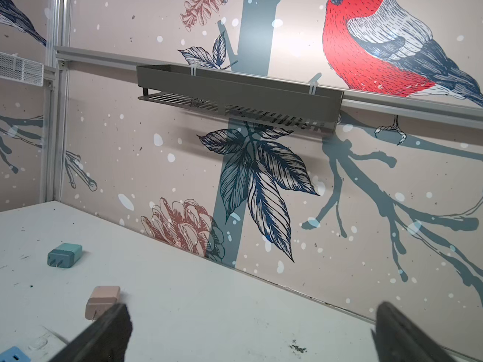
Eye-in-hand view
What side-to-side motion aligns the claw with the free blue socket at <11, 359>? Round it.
27 cm to the left

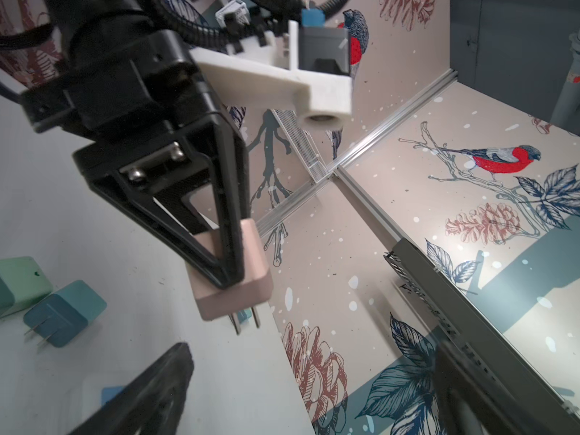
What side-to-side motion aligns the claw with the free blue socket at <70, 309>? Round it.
23 cm to the left

